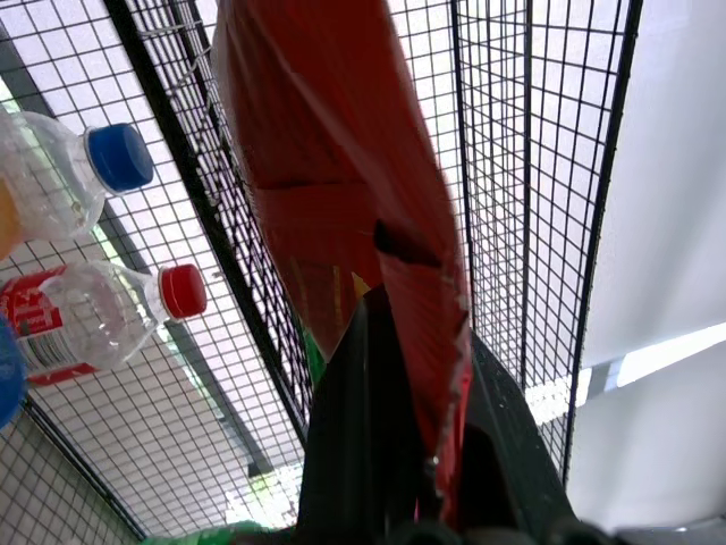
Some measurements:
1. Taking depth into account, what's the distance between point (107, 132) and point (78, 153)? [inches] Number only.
0.7
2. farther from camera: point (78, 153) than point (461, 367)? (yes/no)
Yes
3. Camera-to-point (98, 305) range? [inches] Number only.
10.1
